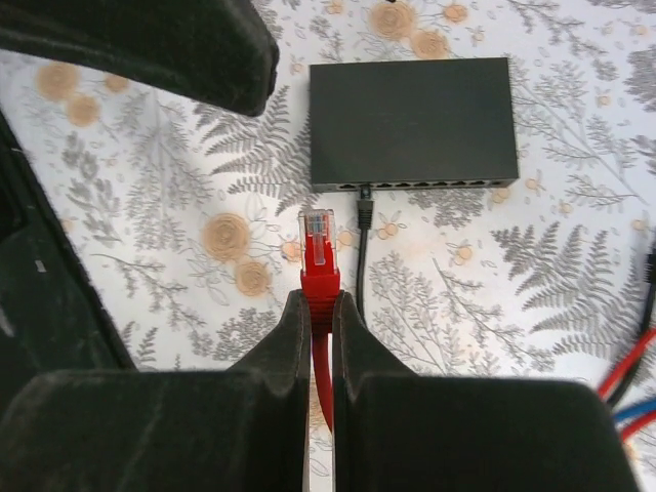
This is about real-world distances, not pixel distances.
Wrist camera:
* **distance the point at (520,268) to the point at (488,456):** 12 inches
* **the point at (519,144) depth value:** 13 inches
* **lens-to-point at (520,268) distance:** 12 inches
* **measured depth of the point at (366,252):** 12 inches
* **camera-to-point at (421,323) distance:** 12 inches
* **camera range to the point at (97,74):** 14 inches
